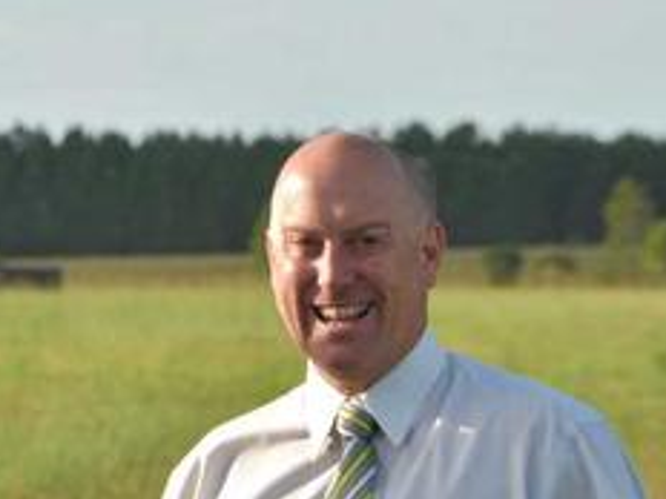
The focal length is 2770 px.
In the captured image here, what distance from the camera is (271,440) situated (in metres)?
3.44

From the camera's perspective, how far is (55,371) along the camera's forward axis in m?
27.0

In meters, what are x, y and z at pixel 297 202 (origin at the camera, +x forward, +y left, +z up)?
(3.31, 0.04, 0.06)

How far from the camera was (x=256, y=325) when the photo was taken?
34024 mm

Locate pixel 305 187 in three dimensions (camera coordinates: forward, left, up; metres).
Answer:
(3.30, 0.03, 0.07)

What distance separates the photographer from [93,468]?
1660cm

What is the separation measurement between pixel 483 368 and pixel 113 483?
1292 centimetres

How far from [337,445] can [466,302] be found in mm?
44272

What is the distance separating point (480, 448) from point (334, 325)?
23 cm

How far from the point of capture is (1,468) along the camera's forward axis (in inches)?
635

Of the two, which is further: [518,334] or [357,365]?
[518,334]

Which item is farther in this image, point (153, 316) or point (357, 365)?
point (153, 316)

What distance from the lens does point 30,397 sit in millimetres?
23500

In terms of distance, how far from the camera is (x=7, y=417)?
68.8ft

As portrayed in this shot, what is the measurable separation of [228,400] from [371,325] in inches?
866

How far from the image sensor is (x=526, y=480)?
3242mm

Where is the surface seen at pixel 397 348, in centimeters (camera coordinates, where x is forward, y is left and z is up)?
(334, -8, -12)

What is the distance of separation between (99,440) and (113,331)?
1620 centimetres

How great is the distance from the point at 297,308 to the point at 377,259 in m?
0.12

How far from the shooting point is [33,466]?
53.9 feet
